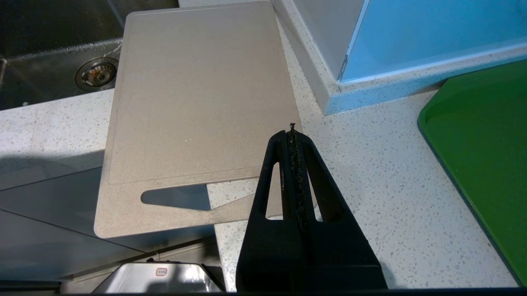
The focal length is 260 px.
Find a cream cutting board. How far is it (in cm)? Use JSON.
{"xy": [197, 86], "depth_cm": 36.9}
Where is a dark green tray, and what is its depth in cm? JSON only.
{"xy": [481, 151], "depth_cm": 31.6}
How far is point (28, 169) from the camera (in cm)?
33.0
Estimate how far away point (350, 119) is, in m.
0.342
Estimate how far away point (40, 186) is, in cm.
37.4
